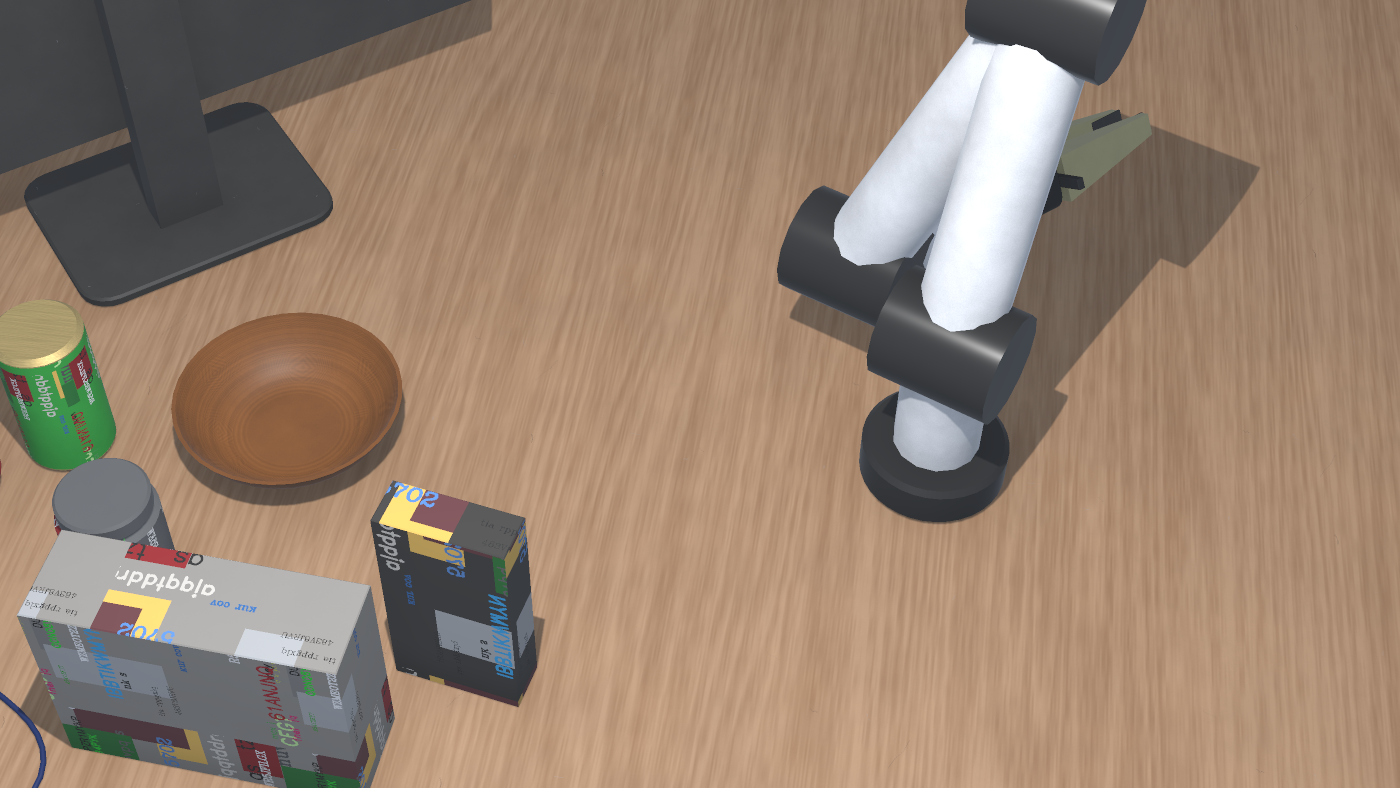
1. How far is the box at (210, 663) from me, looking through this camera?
Close to 4.0 feet.
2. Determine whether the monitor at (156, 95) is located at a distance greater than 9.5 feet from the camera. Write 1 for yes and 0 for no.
0
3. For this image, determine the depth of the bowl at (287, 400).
Roughly 5.0 feet.
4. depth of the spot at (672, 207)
Estimated at 5.5 feet.
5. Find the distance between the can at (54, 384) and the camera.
It's about 4.6 feet away.
